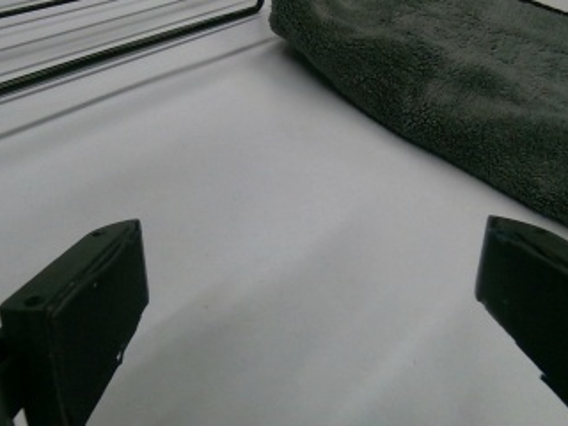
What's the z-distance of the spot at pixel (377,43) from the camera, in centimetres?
19.0 cm
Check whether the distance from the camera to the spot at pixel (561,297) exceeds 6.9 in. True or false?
False
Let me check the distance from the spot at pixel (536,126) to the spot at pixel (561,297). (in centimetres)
13.2 cm
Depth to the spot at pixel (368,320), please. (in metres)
0.137 m
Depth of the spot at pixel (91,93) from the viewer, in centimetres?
17.9 cm
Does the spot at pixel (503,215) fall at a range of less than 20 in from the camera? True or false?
True
